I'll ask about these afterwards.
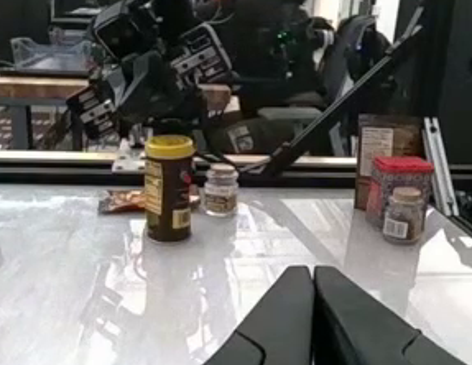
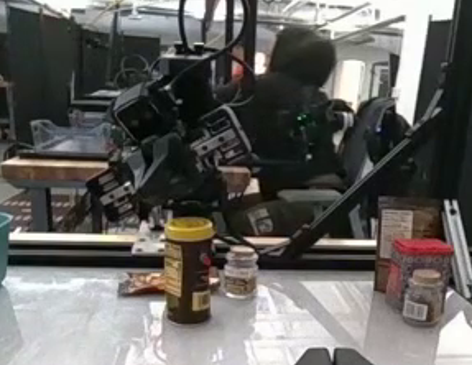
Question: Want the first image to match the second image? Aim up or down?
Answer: up

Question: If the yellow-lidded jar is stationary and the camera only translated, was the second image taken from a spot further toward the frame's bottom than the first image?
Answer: no

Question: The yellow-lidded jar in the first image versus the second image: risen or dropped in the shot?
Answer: risen

